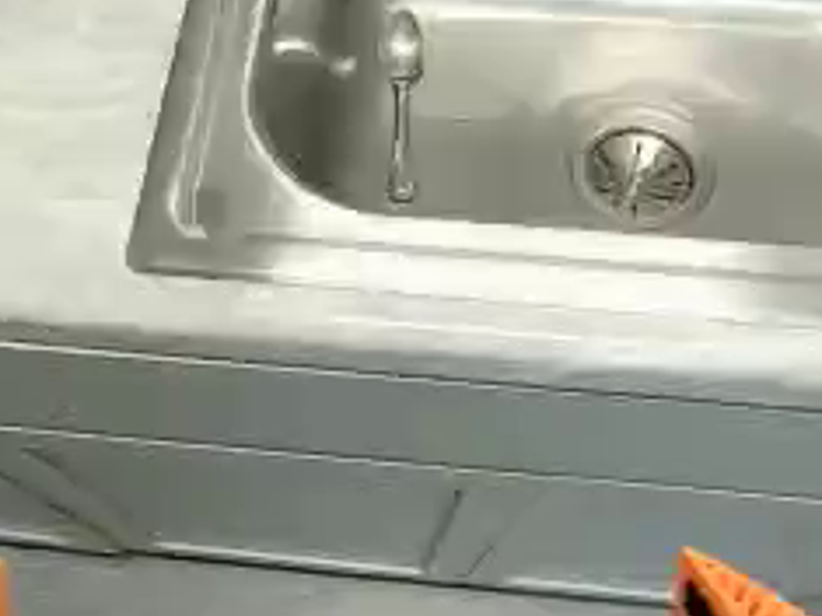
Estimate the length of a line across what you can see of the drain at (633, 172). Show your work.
Physical span: about 9.3 cm
Opposite edges: (584, 148), (697, 204)
Span in the image = sqrt((697 - 584)^2 + (204 - 148)^2) = 126 px
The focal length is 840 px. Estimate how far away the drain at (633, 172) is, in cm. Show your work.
Distance from the camera = focal length * physical span / span in the image = 840 * 9.3 / 126 = 62.0 cm
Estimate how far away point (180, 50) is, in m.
0.461
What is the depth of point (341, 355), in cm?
40.5
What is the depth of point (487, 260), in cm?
40.8
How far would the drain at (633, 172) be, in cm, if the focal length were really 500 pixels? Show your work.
Distance from the camera = focal length * physical span / span in the image = 500 * 9.3 / 126 = 36.9 cm
